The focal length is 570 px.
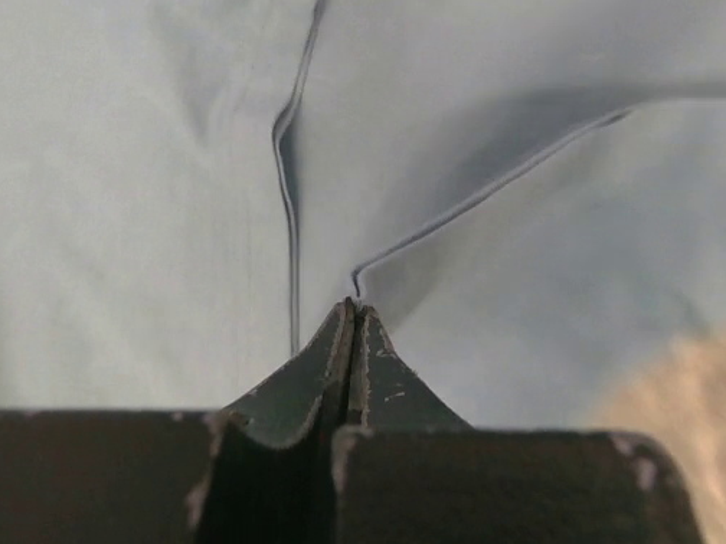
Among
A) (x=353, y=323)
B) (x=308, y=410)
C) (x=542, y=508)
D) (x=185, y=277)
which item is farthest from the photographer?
(x=185, y=277)

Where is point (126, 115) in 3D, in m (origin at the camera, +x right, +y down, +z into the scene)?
(-0.089, -0.059, 0.213)

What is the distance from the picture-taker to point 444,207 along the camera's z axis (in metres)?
0.220

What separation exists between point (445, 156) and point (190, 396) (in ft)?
0.478

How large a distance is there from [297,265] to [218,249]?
3.2 cm

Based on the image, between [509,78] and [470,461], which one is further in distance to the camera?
[509,78]

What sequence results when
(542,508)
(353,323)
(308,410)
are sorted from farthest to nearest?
(353,323) > (308,410) > (542,508)

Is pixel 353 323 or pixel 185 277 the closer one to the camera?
pixel 353 323

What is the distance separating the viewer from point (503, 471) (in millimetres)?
32

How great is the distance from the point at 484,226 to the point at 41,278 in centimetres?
18.0

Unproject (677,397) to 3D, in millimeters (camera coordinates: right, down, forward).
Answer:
(136, 55, 240)

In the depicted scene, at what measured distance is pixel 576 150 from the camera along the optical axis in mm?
213

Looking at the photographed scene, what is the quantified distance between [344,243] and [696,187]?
14.1 cm

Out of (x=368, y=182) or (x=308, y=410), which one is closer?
(x=308, y=410)

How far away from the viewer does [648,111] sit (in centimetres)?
20.8

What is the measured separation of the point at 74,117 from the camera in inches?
8.43

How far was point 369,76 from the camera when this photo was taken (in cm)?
20.8

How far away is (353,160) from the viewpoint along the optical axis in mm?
215

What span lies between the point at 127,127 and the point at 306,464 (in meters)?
0.198

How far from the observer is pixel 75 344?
23.8 centimetres

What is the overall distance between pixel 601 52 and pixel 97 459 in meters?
0.220

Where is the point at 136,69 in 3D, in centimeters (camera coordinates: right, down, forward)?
(-8.4, -7.5, 20.8)

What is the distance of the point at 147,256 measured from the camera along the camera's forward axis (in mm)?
226
